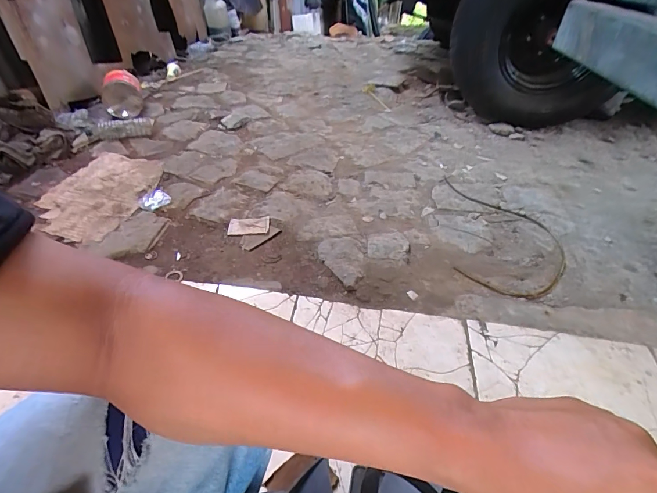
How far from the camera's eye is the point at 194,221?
1027 millimetres

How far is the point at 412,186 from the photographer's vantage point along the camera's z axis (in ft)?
3.743

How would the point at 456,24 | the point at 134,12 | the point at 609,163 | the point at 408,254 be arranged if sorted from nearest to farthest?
the point at 408,254, the point at 456,24, the point at 609,163, the point at 134,12

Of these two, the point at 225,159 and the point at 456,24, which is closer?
the point at 456,24

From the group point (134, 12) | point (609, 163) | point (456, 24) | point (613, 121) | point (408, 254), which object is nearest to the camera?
point (408, 254)

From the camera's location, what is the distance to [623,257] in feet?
2.965

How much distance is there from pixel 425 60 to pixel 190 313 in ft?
6.295

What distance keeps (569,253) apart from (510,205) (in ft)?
0.718

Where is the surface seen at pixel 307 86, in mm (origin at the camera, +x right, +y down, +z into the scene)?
(-94, -693, 1544)

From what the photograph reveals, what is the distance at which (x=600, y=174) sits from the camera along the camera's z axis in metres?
1.175

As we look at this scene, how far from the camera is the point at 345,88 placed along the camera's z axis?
1.587m

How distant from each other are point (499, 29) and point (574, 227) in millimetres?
602

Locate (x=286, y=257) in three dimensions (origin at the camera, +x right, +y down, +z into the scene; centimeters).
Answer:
(-11.3, 2.9, 95.7)

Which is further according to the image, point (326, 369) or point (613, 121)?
point (613, 121)

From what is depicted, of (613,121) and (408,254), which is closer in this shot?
(408,254)

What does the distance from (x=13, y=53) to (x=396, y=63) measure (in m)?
1.442

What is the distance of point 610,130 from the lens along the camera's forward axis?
4.376 feet

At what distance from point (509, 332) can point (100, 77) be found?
5.100 feet

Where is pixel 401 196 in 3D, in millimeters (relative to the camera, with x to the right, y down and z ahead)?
(229, -158, 1118)

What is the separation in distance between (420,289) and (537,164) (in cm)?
72.3

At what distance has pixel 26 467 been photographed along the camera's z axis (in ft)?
0.789

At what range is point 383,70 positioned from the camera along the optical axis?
66.89 inches

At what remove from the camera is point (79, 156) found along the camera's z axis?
1.140 metres
